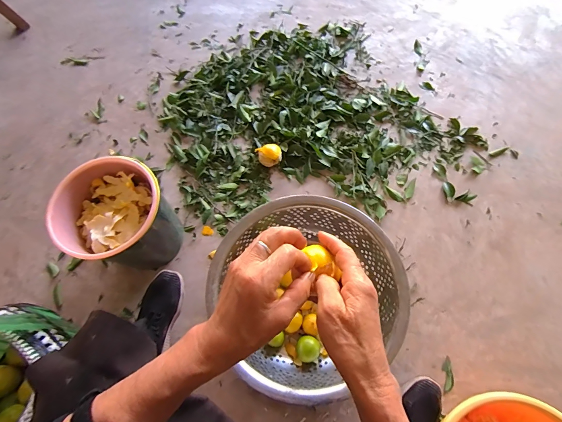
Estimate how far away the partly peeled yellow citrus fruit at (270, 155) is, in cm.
90.5
